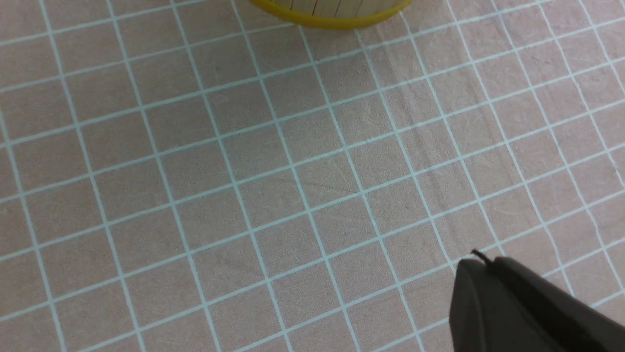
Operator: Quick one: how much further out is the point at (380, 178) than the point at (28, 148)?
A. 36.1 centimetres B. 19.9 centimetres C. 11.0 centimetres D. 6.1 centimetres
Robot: D. 6.1 centimetres
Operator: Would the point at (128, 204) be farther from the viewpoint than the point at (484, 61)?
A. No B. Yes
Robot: A. No
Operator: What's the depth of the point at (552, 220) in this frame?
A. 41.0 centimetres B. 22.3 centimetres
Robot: A. 41.0 centimetres
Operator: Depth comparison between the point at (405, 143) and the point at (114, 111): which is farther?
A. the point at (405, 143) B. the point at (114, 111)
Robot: A. the point at (405, 143)
